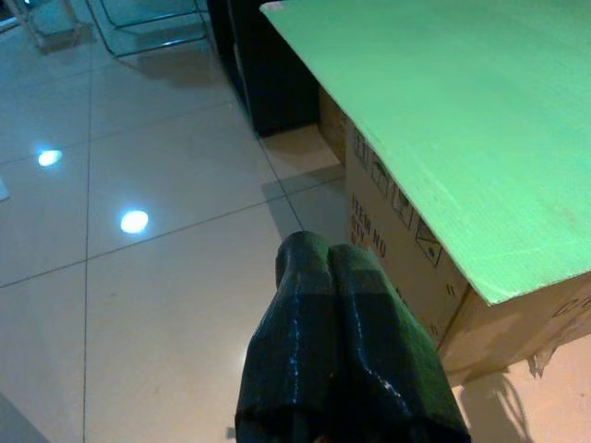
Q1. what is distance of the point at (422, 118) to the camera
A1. Estimated at 31.5 cm.

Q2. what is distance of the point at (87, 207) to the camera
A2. Estimated at 106.8 cm.

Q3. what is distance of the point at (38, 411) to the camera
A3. Estimated at 73.1 cm.

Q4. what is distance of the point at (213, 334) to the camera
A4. Estimated at 80.4 cm.

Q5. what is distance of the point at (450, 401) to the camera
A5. Estimated at 6.2 cm.

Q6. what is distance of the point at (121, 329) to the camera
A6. Estimated at 82.4 cm.

